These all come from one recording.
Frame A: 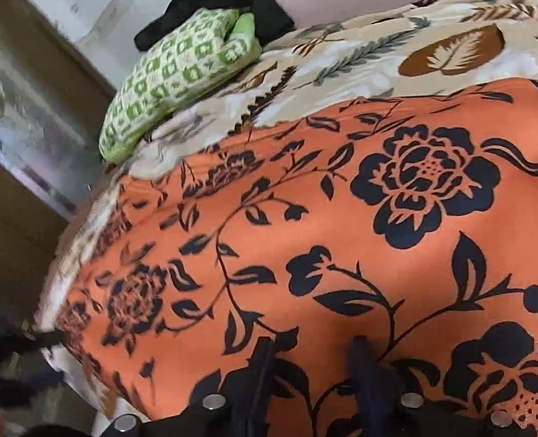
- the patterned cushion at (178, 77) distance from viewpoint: 55.7 centimetres.
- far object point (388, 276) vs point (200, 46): Point (200, 46).
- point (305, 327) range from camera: 11.4 centimetres.
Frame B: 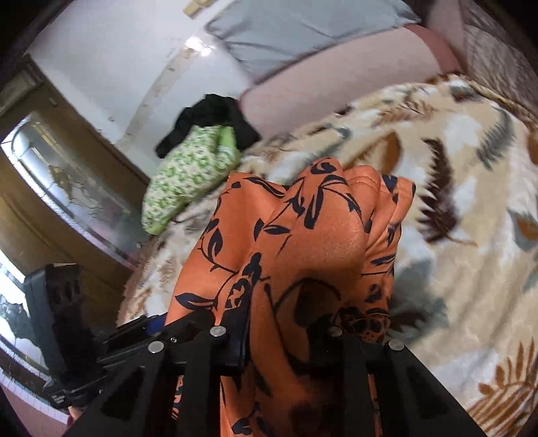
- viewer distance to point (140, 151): 113.3 centimetres.
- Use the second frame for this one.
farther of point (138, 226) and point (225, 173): Point (138, 226).
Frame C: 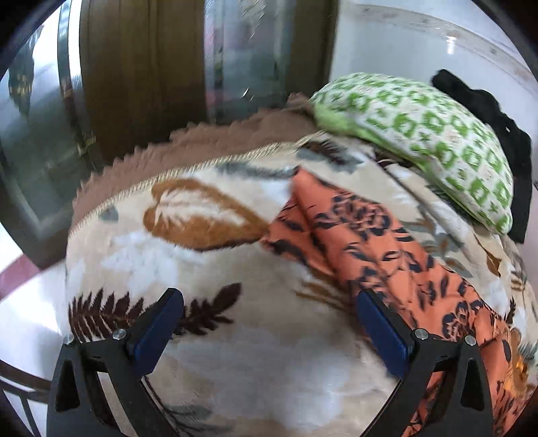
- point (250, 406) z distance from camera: 11.3 centimetres.
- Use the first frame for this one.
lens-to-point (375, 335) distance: 10.0 centimetres.
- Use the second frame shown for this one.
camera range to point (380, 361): 6.2 centimetres.
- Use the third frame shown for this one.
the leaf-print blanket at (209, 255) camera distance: 19.6 centimetres.
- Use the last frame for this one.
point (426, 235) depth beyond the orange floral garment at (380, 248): 5.2 centimetres.
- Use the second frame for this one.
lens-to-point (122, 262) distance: 100.9 centimetres.
